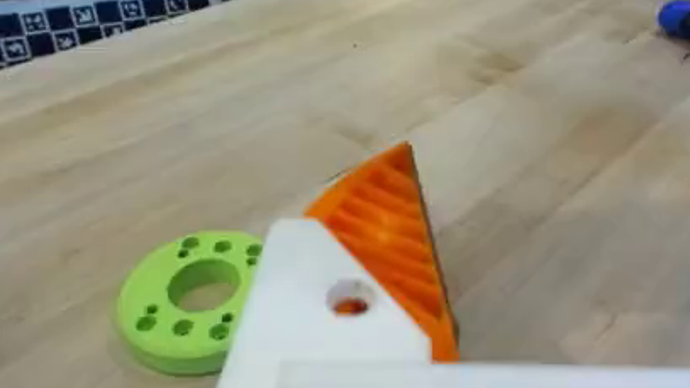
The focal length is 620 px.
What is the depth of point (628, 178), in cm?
47.0
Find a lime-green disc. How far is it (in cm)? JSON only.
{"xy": [178, 338], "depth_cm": 31.3}
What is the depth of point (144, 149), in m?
0.467
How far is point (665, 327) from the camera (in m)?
0.359
